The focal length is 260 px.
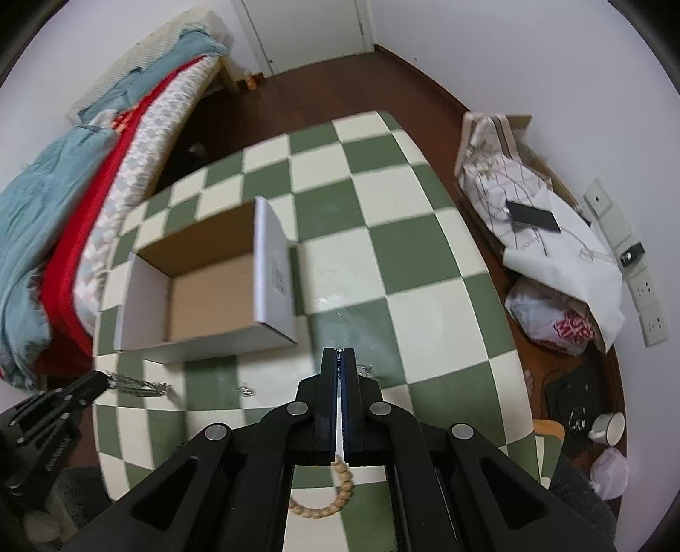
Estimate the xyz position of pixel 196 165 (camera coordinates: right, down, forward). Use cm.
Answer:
(-79.7, -62.6, 122.0)

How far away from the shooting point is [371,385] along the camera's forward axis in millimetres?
94

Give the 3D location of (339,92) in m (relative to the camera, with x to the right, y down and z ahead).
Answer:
(0.000, -1.096, 1.287)

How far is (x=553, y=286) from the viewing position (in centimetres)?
40.4

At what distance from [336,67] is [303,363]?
2104mm

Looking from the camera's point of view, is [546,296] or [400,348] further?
[546,296]

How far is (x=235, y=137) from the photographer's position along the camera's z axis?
125.9 cm

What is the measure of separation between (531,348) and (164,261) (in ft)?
2.659

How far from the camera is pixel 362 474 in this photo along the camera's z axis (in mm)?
172

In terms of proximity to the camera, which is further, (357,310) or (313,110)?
(313,110)

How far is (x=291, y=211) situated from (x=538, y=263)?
1.612 feet

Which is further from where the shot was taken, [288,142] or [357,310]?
[288,142]

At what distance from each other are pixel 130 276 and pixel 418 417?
326mm

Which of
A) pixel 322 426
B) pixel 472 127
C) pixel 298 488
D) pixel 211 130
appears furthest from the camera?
pixel 211 130

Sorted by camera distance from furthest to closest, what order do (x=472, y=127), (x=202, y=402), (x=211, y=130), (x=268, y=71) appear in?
(x=268, y=71), (x=211, y=130), (x=472, y=127), (x=202, y=402)

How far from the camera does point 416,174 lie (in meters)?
0.296

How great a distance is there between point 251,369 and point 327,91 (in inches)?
64.10

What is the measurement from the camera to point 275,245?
0.229 metres

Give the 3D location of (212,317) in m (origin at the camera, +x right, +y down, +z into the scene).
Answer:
(-0.140, 0.044, 0.261)

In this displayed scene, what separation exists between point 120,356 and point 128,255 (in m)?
0.183

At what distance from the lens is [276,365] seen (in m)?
0.227

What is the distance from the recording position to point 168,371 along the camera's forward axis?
0.799 ft

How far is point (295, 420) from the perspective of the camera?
7.1cm
